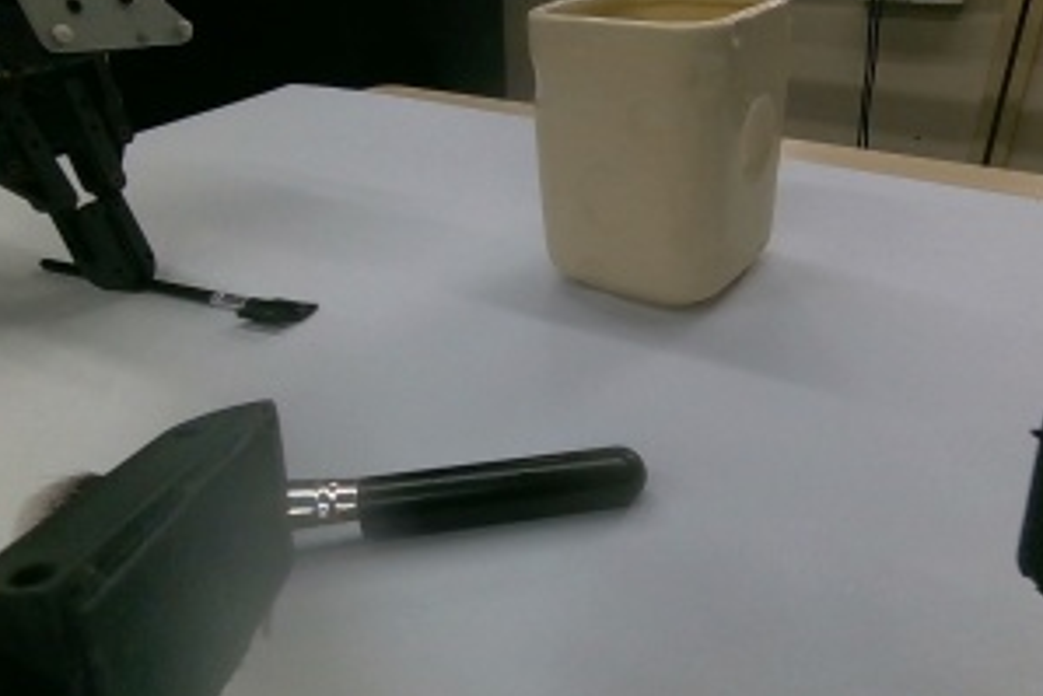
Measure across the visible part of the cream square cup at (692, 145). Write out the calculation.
Physical span ≈ 9.5 cm
Opposite edges: (537, 145), (778, 145)
Span in the image = 778 - 537 = 241 px
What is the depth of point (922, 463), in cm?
22.6
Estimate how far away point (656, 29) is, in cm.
24.5
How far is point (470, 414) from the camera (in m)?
0.258
